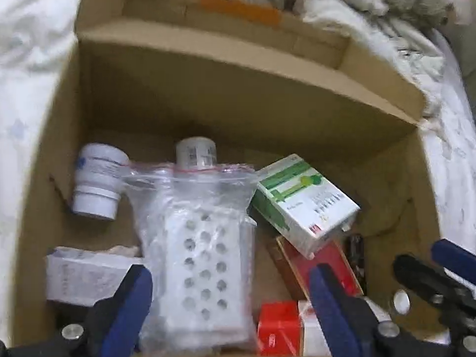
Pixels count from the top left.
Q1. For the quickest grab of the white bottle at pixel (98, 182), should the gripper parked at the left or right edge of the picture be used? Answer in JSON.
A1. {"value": "left"}

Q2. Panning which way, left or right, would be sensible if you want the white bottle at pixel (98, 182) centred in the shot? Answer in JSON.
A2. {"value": "left"}

